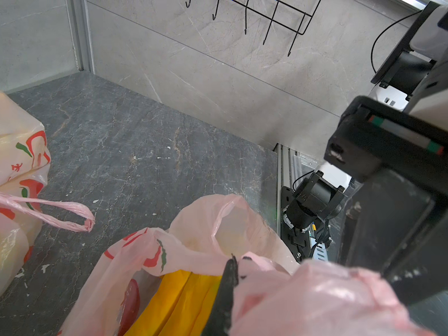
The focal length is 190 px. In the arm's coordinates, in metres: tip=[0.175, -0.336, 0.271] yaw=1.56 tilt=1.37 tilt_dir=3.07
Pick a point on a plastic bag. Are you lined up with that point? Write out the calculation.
Plastic bag: at (12, 178)
Going straight down, the gripper lands: below the image
Offset right in the image ≈ -0.250 m
Offset up in the image ≈ 0.129 m
Image right, in the arm's axes = (cos(yaw), sin(yaw)) = (cos(1.56), sin(1.56)) = (0.011, 1.000)
Image up, in the arm's axes = (-sin(yaw), cos(yaw)) = (-1.000, 0.011)
Move = offset right · image right + offset up · image up = -0.250 · (0.011, 1.000) + 0.129 · (-1.000, 0.011) = (-0.132, -0.249) m
New position = tip + move = (0.175, -0.336) + (-0.132, -0.249) = (0.043, -0.585) m
Distance to move = √((-0.132)² + (-0.249)²) = 0.282 m
Lined up (within 0.02 m)? 0.282 ≥ 0.02, so no
